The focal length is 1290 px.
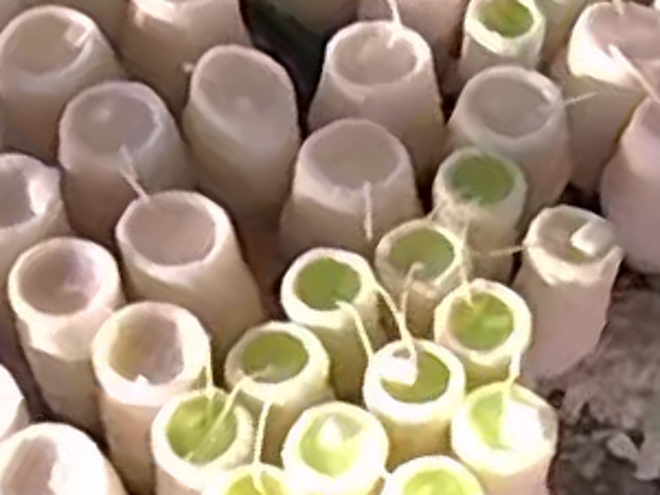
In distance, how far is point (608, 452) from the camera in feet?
2.450

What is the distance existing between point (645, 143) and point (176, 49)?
0.291 m

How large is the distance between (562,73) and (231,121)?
211 millimetres

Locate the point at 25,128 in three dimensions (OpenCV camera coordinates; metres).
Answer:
(-0.180, -0.070, 0.766)

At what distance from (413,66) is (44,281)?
25.2cm

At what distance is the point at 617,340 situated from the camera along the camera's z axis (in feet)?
2.543

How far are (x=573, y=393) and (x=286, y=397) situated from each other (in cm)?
20.4

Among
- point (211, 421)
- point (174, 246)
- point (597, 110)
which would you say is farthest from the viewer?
point (597, 110)

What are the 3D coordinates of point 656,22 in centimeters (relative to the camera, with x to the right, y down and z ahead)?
(19.8, -13.6, 80.3)

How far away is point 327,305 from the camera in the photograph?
0.700 metres

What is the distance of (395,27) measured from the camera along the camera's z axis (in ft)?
2.606

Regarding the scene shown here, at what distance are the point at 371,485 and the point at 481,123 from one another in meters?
0.250

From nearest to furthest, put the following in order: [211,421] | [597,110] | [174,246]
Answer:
1. [211,421]
2. [174,246]
3. [597,110]

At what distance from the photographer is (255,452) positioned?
2.065 ft

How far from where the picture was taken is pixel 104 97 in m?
0.763

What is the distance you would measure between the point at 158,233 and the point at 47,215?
0.062 meters

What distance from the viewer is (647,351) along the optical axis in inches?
30.23

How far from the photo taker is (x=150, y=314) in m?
0.676

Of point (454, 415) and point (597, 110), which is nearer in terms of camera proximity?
point (454, 415)

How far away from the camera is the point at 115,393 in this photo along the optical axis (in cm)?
65.8

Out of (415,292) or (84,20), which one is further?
(84,20)

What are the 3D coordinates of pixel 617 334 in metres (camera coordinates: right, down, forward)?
(0.172, 0.052, 0.777)

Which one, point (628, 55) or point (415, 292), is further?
point (628, 55)
